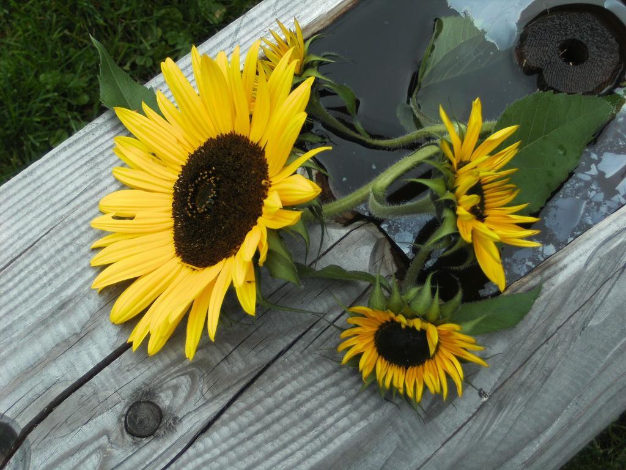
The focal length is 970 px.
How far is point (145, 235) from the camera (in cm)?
52.7
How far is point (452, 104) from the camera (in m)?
0.588
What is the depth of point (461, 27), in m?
0.591
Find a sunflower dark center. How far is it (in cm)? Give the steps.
Position in the image: (217, 198)
Edge pixels: (191, 264), (243, 136)
Apparent size = sqrt((243 - 191)^2 + (264 - 136)^2) = 138 px
Actual size ≈ 7.1 cm
Depth = focal length * actual size / apparent size = 970 * 7.1 / 138 = 49.9 cm
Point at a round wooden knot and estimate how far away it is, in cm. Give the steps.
Position in the image: (142, 418)
Edge pixels: (126, 432), (158, 406)
Apparent size = sqrt((158 - 126)^2 + (432 - 406)^2) = 41 px
Actual size ≈ 2.2 cm
Depth = focal length * actual size / apparent size = 970 * 2.2 / 41 = 52.0 cm
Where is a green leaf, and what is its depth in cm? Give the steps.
Position in the image: (550, 140)
Edge pixels: (511, 204), (578, 95)
Apparent size = sqrt((578 - 511)^2 + (204 - 95)^2) = 128 px
Actual size ≈ 7.0 cm
Depth = focal length * actual size / apparent size = 970 * 7.0 / 128 = 53.0 cm
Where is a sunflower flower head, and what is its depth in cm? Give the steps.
Position in the image: (202, 194)
Edge pixels: (136, 347), (259, 41)
Apparent size = sqrt((259 - 136)^2 + (347 - 41)^2) = 330 px
Actual size ≈ 17.1 cm
Depth = focal length * actual size / apparent size = 970 * 17.1 / 330 = 50.3 cm
